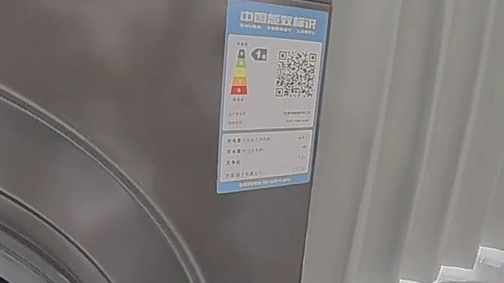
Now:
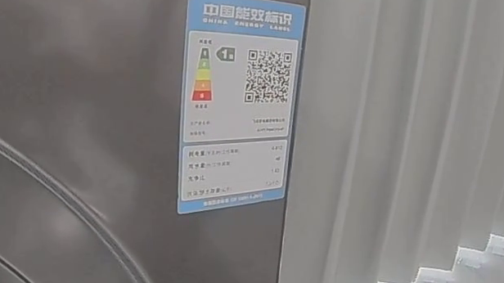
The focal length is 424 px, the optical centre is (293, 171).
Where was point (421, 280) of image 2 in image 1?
[442, 278]
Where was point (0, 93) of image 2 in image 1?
[68, 86]
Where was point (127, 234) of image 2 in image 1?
[172, 210]
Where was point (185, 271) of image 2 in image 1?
[221, 245]
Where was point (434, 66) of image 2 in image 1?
[454, 67]
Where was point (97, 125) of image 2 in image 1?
[150, 114]
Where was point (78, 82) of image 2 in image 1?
[134, 77]
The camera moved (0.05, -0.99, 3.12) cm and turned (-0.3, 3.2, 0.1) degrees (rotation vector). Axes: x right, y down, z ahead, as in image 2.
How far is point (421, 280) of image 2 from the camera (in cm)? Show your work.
Same point in image 1: (442, 278)
Lens distortion: too large to triangulate
Depth by eye ≈ 131.2 cm
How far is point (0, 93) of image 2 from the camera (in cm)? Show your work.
Same point in image 1: (68, 86)
Lens distortion: too large to triangulate
Depth by eye ≈ 14.8 cm
